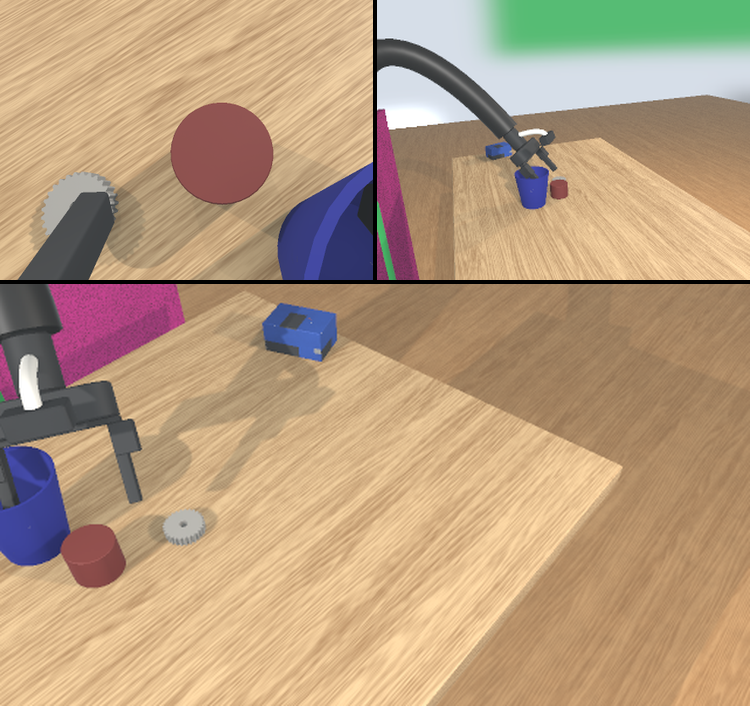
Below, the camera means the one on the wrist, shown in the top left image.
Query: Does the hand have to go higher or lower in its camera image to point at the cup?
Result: Shift down.
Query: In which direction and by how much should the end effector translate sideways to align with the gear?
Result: Something like 3.6 in to the left.
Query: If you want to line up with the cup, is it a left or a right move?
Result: I'm going with right.
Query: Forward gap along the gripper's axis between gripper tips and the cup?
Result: Estimated 0.7 in.
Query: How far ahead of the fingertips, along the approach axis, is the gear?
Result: About 1.6 in, forward only.
